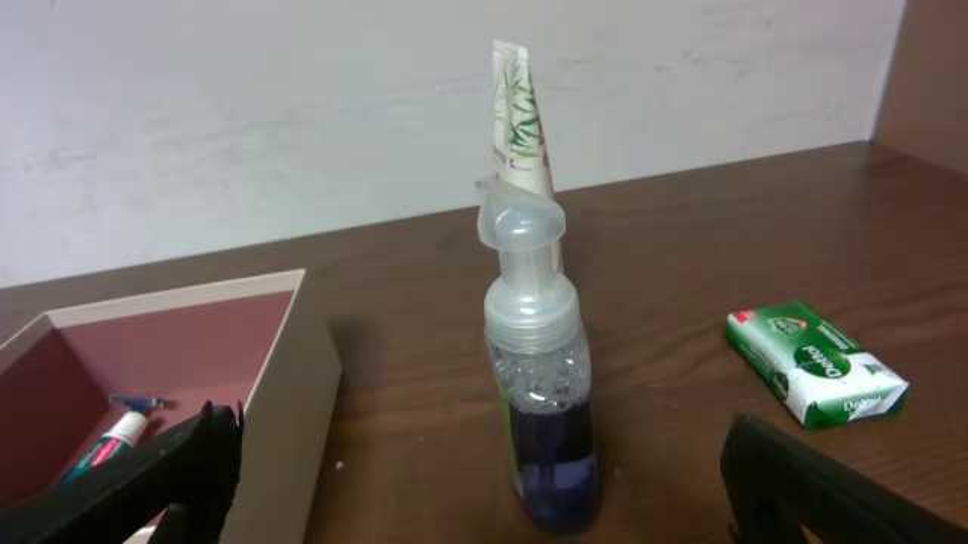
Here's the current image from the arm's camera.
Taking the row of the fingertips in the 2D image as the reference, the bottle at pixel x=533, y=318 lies above it.
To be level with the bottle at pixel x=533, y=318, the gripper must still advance 0.097 m.
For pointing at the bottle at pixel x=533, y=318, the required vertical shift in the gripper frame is down.
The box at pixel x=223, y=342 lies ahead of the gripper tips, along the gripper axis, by 0.223 m.
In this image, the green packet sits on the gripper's right.
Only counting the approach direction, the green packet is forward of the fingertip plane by 0.152 m.
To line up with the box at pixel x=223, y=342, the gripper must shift left.
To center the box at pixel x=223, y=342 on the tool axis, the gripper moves 0.185 m left and 0.121 m down.
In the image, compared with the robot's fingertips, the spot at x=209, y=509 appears lower.
